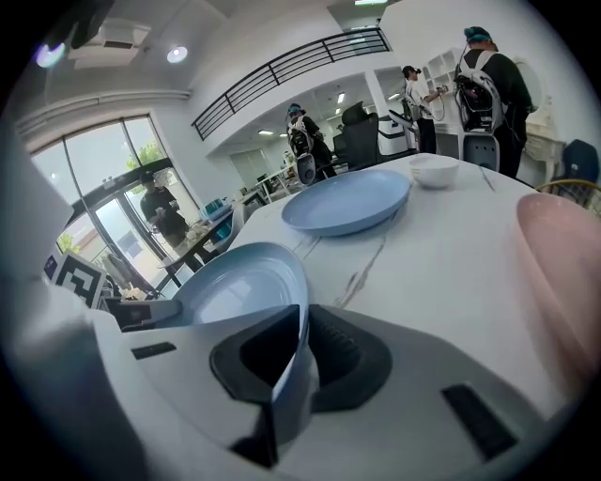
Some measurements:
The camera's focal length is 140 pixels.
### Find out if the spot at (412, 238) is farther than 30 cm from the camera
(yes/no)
no

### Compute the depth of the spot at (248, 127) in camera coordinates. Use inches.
133.3 in

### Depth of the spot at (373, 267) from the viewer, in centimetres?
14.5 cm

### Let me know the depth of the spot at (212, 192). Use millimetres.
3893 mm

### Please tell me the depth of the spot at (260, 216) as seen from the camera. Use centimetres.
43.9 cm

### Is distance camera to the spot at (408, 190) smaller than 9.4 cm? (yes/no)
no

